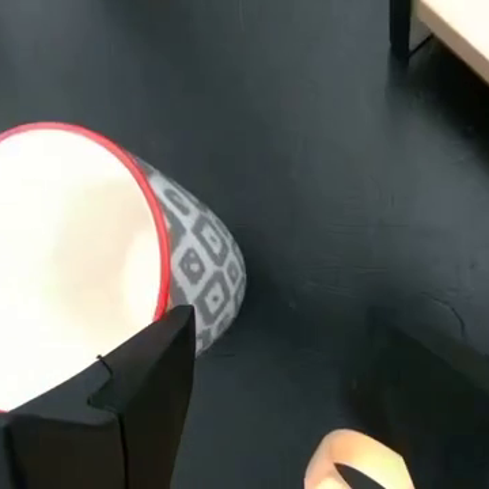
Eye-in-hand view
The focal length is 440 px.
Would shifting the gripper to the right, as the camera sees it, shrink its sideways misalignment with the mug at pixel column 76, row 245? no
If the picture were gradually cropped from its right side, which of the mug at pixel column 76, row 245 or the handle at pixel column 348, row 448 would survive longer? the mug
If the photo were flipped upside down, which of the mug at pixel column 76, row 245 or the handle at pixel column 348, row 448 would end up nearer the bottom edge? the mug
